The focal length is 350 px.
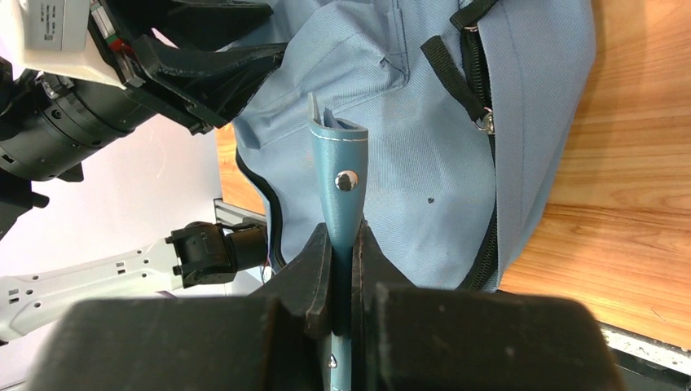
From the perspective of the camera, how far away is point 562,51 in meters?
0.162

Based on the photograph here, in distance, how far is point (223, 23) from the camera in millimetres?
266

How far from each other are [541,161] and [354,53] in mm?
121

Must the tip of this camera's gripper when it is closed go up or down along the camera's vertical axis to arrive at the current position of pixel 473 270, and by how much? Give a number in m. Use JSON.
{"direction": "down", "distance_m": 0.027}

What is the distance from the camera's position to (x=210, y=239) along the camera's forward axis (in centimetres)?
50.2

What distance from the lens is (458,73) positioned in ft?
0.587

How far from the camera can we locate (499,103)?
0.534 ft

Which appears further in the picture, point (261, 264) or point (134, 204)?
point (134, 204)

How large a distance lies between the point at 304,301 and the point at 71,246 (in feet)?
2.598

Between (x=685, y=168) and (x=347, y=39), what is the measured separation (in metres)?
0.185

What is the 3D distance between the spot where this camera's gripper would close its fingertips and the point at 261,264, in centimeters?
44.0

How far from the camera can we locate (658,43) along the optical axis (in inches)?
6.57

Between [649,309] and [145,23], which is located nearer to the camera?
[649,309]

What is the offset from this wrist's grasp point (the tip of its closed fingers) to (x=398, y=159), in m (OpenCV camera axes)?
(0.043, -0.040, 0.078)

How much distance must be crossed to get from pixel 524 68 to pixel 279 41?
0.192 m

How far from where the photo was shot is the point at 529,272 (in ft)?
0.774

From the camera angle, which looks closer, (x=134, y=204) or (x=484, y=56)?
(x=484, y=56)

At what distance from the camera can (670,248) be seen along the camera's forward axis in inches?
6.87

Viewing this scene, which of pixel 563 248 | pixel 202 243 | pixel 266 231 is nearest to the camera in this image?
pixel 563 248

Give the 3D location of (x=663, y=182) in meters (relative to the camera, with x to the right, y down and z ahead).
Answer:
(0.161, -0.005, 0.173)

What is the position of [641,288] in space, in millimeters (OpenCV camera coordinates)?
(161, 51, 186)

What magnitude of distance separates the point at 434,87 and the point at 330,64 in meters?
0.075

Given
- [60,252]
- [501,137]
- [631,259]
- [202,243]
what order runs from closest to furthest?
[501,137] < [631,259] < [202,243] < [60,252]

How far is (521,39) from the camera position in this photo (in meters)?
0.162

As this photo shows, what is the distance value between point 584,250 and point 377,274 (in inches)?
6.98

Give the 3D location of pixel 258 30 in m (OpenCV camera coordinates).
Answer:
(-0.069, -0.136, 0.290)

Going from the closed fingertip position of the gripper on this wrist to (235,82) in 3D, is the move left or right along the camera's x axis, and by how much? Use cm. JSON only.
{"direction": "left", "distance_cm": 7.1}
